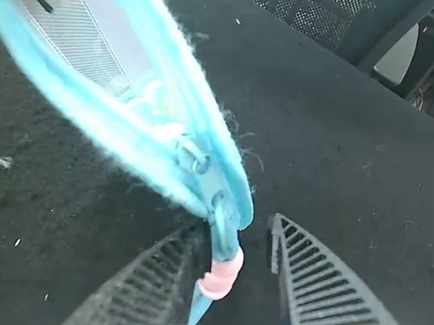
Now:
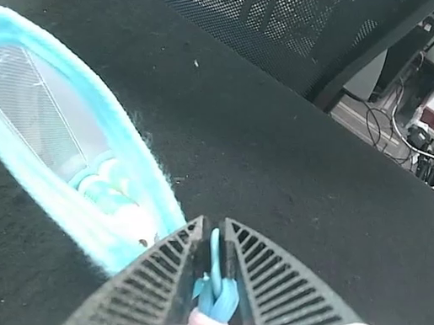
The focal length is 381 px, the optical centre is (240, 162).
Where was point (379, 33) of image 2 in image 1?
out of view
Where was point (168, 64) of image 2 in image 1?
[211, 20]
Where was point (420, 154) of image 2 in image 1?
out of view
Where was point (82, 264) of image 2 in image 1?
[131, 186]
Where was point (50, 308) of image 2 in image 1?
[99, 224]
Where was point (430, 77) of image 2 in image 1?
out of view
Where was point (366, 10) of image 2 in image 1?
out of view
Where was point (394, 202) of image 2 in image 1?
out of view
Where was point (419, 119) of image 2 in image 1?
out of view
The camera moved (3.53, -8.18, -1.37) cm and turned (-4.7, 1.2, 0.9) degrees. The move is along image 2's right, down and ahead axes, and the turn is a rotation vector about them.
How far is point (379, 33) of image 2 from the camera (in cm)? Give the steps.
In image 1: out of view, so can't triangulate
Estimated depth ≈ 42.4 cm
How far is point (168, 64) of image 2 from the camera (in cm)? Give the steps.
In image 1: (211, 20)
Lens distortion: small
Corrected for the turn = (211, 20) rotated by (4.7, -1.2, -0.9) degrees = (199, -17)
Parallax in y = -17 - 64 = -81 px
Pixels from centre = -17 - 162 = -179 px
Depth = (focal length · move down - pixels from centre · move ahead) / parallax = (381 · (-8.18) - (-179) · (-1.37)) / (-81) = (-3116.58 - 245.23) / (-81) = -3361.81 / (-81) = 41.5 cm
